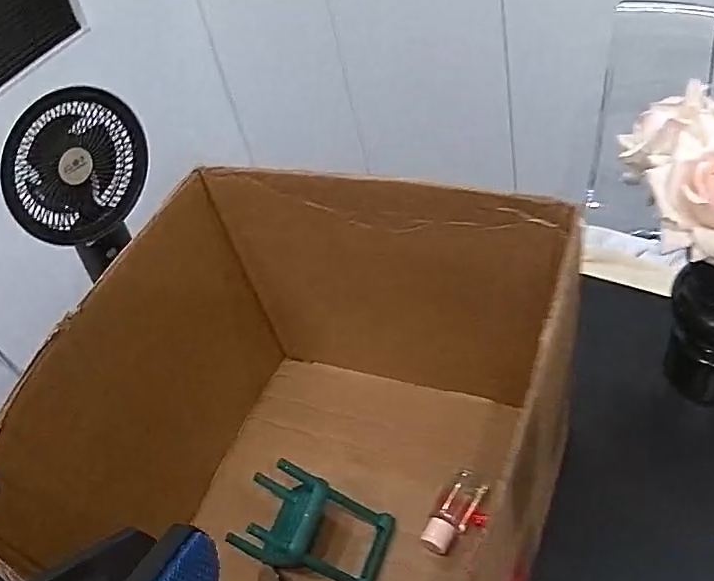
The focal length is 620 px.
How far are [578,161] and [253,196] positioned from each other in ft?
3.65

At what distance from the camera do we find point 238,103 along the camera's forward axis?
1699mm

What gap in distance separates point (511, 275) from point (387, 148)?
4.021 ft

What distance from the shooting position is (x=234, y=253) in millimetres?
447

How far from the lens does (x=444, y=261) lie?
0.38 m

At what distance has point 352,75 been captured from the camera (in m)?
1.44

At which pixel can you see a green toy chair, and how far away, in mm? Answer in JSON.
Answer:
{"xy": [315, 527], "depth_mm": 398}

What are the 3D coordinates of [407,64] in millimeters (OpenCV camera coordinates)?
(97, -517, 1343)

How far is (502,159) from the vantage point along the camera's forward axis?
1408mm

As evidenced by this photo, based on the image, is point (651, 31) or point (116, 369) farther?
point (651, 31)

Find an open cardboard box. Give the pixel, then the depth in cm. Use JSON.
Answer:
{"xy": [120, 377], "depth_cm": 36.6}

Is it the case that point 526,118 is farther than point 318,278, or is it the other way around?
point 526,118

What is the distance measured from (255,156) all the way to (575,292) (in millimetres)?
1636

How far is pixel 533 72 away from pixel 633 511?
1056 mm

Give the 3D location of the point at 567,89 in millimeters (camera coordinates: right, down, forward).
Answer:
(429, -442, 1219)

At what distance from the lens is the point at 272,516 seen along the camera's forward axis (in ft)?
1.40

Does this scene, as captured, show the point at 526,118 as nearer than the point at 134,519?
No

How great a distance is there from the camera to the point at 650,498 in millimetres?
390

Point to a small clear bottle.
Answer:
(455, 512)

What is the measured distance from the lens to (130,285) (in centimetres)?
36.3
